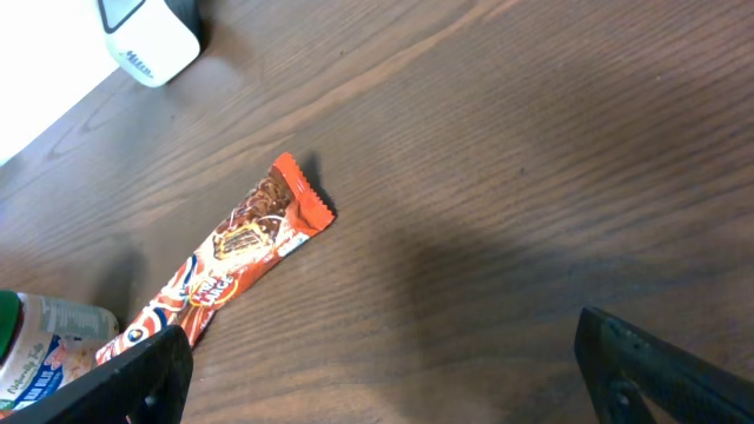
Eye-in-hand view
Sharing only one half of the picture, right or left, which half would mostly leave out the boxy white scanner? right
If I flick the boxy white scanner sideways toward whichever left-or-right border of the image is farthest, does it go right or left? right
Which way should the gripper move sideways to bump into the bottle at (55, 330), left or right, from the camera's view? left
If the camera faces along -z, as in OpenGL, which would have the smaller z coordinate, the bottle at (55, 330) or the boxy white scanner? the boxy white scanner
